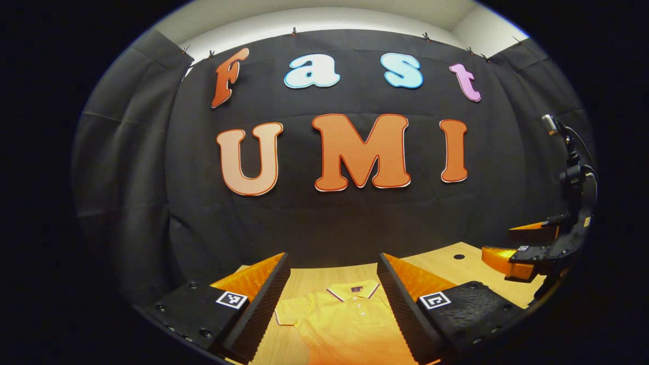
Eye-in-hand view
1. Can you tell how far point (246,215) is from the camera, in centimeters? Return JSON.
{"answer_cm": 70}
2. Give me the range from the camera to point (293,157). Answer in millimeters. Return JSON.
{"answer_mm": 667}
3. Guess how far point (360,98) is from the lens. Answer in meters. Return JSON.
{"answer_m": 0.63}
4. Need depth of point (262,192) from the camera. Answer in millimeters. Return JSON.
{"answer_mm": 678}
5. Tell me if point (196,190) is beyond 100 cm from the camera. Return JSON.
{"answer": false}
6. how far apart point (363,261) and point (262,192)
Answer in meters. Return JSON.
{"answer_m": 0.55}
